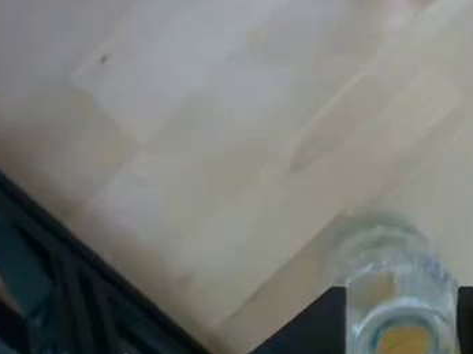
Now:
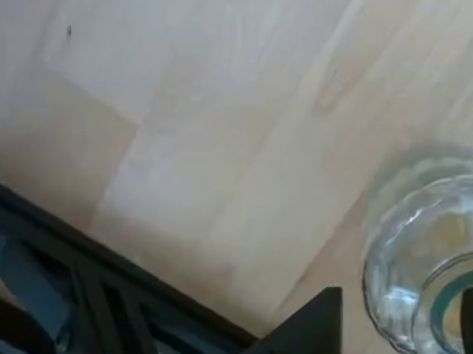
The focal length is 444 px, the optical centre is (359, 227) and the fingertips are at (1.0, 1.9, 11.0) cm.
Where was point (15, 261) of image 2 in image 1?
[3, 237]
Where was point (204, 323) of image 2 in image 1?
[156, 321]
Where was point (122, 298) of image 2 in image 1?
[93, 287]
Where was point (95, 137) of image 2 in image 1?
[98, 147]
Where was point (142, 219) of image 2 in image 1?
[122, 223]
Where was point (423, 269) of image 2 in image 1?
[367, 308]
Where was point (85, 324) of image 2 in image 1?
[61, 304]
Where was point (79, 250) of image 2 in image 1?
[59, 239]
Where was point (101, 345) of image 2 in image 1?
[74, 325]
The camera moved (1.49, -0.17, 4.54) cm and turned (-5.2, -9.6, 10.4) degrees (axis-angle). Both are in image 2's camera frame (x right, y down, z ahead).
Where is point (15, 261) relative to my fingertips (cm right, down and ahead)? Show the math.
In image 1: (3, 237)
Lens distortion: small
Without the rotation = (3, 237) rotated by (5.2, 9.6, -10.4) degrees = (116, 249)
Shift in x = 116 − 15 = 101 px
Pixels from centre = 116 − 359 = -243 px
Depth = (focal length × move right − pixels from centre × move ahead) ÷ shift = (444 × 1.49 − (-243) × 4.54) ÷ 101 = (661.56 − (-1103.22)) ÷ 101 = 1764.78 ÷ 101 = 17.5 cm
Right of the camera = (x − centre x) × depth ÷ focal length = (15 − 359) × 17.5 ÷ 444 = -13.6 cm
Down from the camera = (y − centre y) × depth ÷ focal length = (261 − 227) × 17.5 ÷ 444 = 1.3 cm
Offset = (right, down, depth) − fingertips = (-13.6, 1.3, 17.5) − (1.0, 1.9, 11.0) = (-14.6, -0.6, 6.5) cm
Between the fingers? no
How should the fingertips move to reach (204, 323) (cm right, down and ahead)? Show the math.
In image 1: (156, 321)
Lens distortion: small
Without the rotation = (156, 321) rotated by (5.2, 9.6, -10.4) degrees = (257, 302)
Shift in x = 257 − 204 = 53 px
Pixels from centre = 257 − 359 = -102 px
Depth = (focal length × move right − pixels from centre × move ahead) ÷ shift = (444 × 1.49 − (-102) × 4.54) ÷ 53 = (661.56 − (-463.08)) ÷ 53 = 1124.64 ÷ 53 = 21.2 cm
Right of the camera = (x − centre x) × depth ÷ focal length = (204 − 359) × 21.2 ÷ 444 = -7.4 cm
Down from the camera = (y − centre y) × depth ÷ focal length = (323 − 227) × 21.2 ÷ 444 = 4.6 cm
Offset = (right, down, depth) − fingertips = (-7.4, 4.6, 21.2) − (1.0, 1.9, 11.0) = (-8.4, 2.7, 10.2) cm
Between the fingers? no
